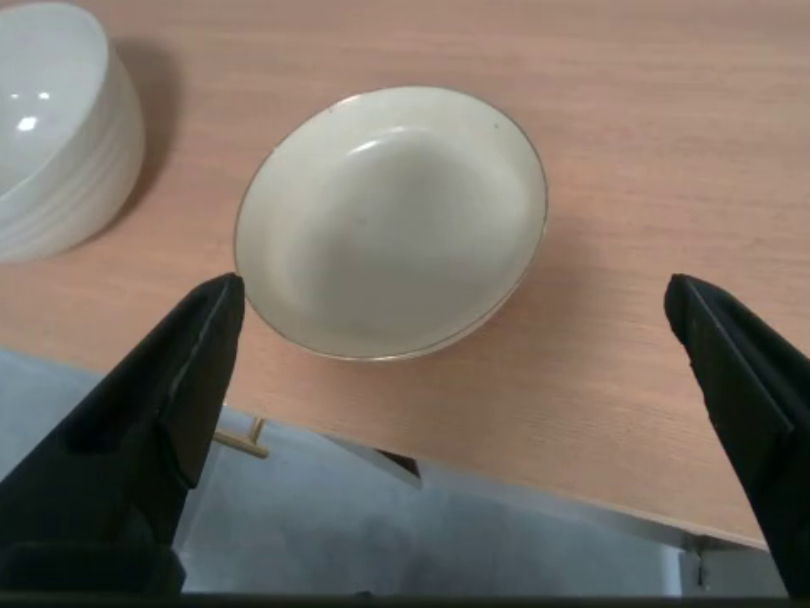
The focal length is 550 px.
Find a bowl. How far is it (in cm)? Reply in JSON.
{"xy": [392, 218], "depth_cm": 24.1}
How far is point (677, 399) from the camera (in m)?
0.186
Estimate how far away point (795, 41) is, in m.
0.257
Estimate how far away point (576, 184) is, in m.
0.235
